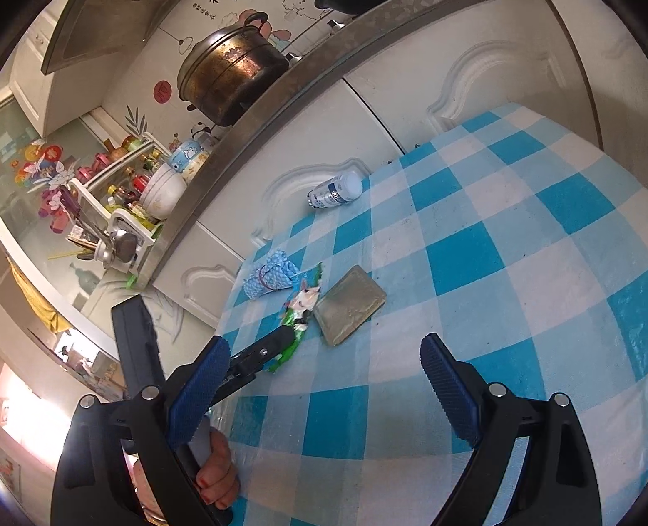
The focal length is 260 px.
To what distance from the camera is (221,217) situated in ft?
1.646

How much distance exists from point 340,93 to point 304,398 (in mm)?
382

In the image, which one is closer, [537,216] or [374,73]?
[537,216]

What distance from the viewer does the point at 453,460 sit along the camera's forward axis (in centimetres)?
9.3

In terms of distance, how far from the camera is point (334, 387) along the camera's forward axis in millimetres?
183

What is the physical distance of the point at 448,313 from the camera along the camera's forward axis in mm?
159

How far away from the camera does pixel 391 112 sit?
0.324 m

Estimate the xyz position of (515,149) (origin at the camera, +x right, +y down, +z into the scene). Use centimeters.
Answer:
(20.5, -12.4, 19.8)

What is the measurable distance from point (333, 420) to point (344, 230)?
233 mm

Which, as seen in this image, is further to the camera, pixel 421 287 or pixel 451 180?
pixel 451 180

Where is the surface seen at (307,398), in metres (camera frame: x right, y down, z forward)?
(-0.014, 0.113, 0.193)

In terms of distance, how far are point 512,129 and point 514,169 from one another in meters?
0.091

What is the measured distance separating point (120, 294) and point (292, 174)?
762 mm

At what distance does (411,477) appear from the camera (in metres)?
0.100

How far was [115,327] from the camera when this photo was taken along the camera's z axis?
0.140 m

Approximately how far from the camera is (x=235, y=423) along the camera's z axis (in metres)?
0.227

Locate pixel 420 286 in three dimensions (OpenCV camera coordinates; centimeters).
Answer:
(7.6, 1.8, 19.2)

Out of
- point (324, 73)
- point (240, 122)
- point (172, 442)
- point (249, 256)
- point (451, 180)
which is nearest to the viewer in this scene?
point (172, 442)

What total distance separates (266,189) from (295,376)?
0.337m

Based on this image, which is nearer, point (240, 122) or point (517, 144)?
point (517, 144)

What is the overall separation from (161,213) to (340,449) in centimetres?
61.8

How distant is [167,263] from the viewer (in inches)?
24.87

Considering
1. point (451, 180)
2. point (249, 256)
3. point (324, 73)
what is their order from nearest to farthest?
point (451, 180)
point (324, 73)
point (249, 256)
